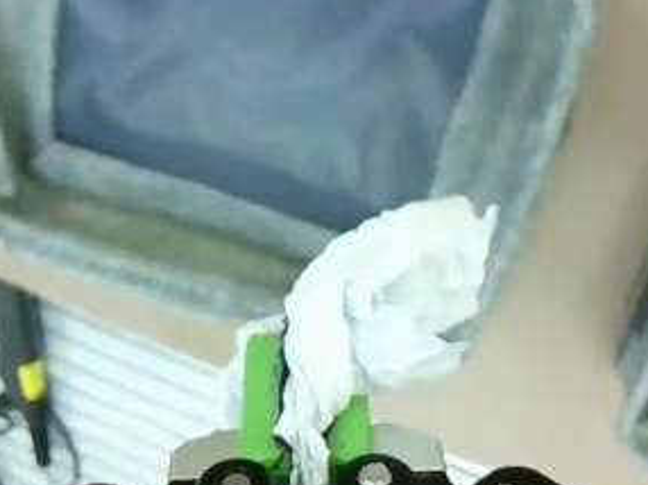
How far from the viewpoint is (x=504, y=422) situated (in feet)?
1.566

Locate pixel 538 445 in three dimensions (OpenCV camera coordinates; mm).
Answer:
(128, 122, 479)

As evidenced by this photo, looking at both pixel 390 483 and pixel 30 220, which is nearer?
pixel 390 483

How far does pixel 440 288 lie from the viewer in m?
0.135

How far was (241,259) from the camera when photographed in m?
0.435

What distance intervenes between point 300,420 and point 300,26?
0.951ft

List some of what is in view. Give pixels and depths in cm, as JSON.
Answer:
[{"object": "paper ball", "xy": [390, 288], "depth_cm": 13.2}]

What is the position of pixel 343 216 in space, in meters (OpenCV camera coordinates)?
(0.010, -0.013, 0.431)

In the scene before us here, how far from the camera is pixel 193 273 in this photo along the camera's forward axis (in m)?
0.413

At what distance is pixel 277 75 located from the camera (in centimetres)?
40.2

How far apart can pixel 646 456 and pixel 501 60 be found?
0.647 ft

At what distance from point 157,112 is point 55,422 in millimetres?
482

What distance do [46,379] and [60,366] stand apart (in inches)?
0.90

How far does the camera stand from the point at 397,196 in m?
0.417

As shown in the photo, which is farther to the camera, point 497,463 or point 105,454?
point 105,454

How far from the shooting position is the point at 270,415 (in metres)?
0.126

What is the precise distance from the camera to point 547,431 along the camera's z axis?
0.472m

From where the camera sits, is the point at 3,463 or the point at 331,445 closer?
the point at 331,445
